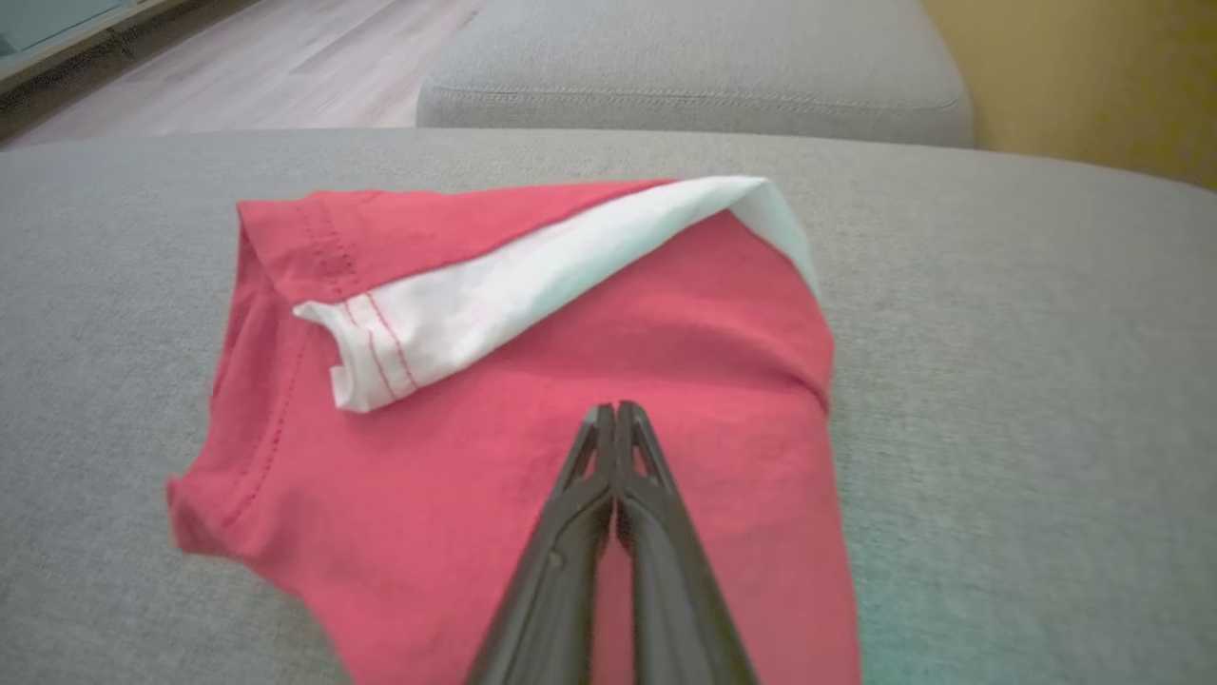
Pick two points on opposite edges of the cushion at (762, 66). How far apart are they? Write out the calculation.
Real size ≈ 49.9 cm
Endpoints: (443, 54), (958, 74)
Size in pixels = √((958 − 443)² + (74 − 54)²) = 515 px
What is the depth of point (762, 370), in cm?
12.7
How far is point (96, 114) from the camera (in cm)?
136.7
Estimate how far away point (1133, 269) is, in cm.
19.8
